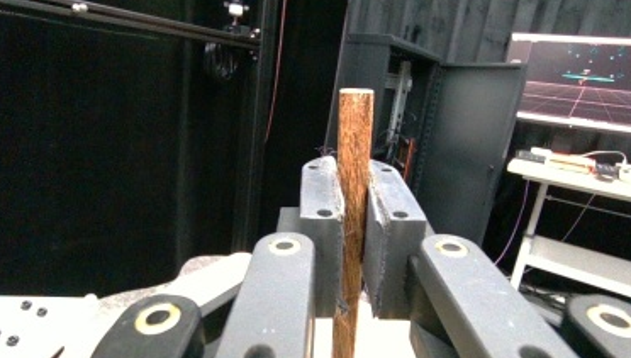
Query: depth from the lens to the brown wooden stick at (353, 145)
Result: approximately 0.091 m
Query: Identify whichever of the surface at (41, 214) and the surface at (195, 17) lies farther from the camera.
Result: the surface at (195, 17)
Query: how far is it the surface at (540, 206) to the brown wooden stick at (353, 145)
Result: approximately 1.748 m
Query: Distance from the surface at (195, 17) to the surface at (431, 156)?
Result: approximately 1.276 m
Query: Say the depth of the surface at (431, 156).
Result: approximately 1.893 m
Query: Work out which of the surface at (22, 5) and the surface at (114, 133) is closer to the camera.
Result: the surface at (22, 5)
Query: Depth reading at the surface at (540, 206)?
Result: approximately 1.556 m
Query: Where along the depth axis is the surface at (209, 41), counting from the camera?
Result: approximately 1.217 m
